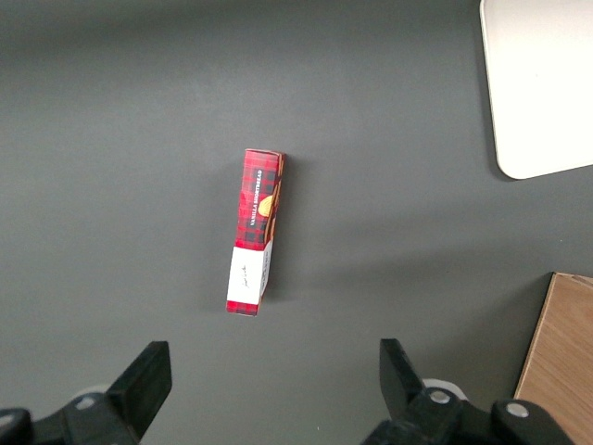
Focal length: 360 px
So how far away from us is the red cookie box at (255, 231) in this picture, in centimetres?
44 cm
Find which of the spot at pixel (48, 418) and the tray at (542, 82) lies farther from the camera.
the tray at (542, 82)
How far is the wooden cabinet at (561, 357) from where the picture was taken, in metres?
0.50 m
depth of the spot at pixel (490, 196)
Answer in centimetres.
52 cm
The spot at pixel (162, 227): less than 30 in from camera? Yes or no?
yes
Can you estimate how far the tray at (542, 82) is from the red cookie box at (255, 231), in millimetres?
438 mm
